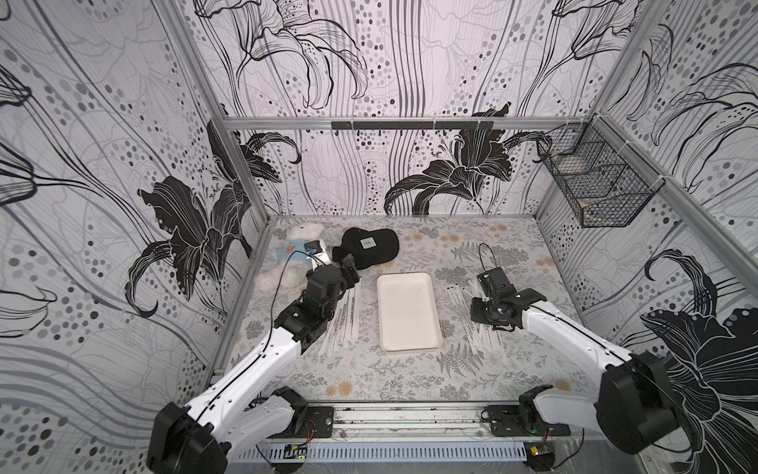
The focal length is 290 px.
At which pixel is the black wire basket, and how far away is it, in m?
(597, 175), 0.906 m
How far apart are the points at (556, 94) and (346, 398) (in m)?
1.102
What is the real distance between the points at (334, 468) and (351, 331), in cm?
34.3
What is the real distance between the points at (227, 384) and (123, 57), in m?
0.694
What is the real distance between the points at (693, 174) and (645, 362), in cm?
49.6
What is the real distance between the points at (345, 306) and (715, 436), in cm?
91.9
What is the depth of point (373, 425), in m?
0.757
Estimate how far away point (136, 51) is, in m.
0.634
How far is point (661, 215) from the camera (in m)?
0.722
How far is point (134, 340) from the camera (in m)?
0.644
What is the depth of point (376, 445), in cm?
72.4
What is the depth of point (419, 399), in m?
0.795
